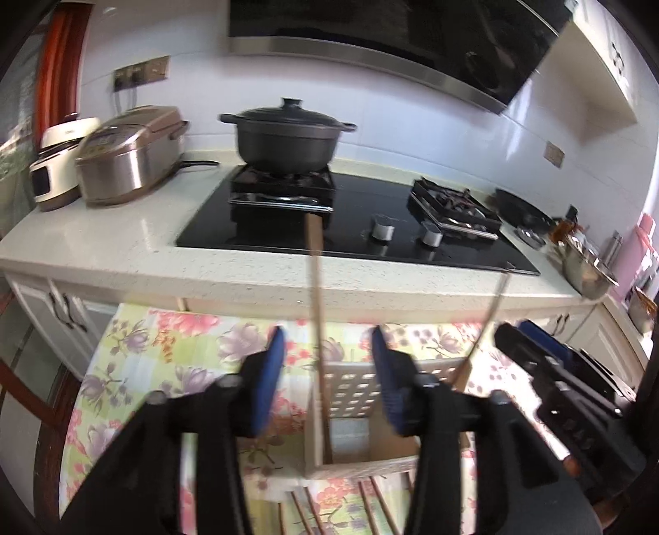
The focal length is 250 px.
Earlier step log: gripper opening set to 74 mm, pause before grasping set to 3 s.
Please tell me the depth of the spot at (468,310) as seen from the camera.
41.8 centimeters.
What is the depth value of the spot at (134,376)?
25.7 centimeters.
ok so the floral cloth near (165,371) and the spot at (520,130), which one is further away from the camera in this shot
The spot at (520,130).
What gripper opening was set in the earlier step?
74 mm
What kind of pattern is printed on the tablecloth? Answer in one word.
Floral
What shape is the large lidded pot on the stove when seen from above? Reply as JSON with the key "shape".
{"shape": "round"}
Does the camera see the spot at (367,282) from a shorter distance than the spot at (524,217)? True or false?
True.
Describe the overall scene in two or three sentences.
This is a kitchen with a pale counter, a built-in black gas stove holding a dark lidded pot, and two cookers standing to the left. In front of the counter is a cloth-covered surface with a light-coloured holder and several thin brown sticks. Black gripper parts with blue on their tips reach in from the bottom of the view.
